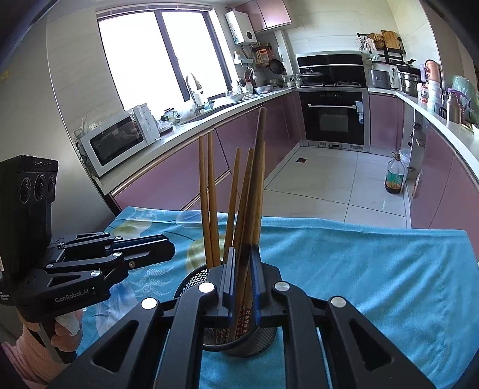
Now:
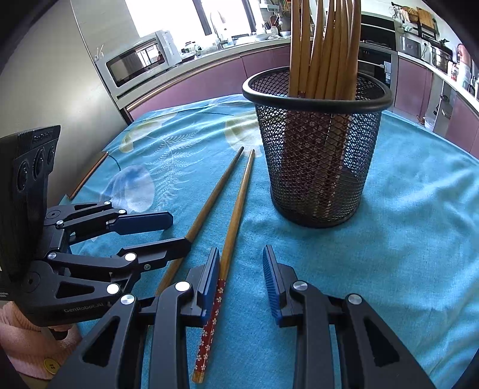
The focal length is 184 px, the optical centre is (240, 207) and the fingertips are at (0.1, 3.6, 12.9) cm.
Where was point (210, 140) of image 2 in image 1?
[176, 272]
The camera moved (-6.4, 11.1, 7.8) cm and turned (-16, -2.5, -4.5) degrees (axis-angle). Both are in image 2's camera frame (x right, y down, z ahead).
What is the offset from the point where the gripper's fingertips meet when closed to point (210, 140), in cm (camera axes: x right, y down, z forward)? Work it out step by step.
In image 1: (176, 272)
Lens distortion: too large to triangulate
Depth by eye ≈ 24.2 cm
Right of the camera ≈ -4.1 cm
Down from the camera ≈ -9.3 cm
Offset = (right, down, depth) − fingertips = (-4.1, -9.3, 24.2) − (0.1, 3.6, 12.9) = (-4.2, -12.9, 11.3) cm
Is that point where the fingertips would close? no
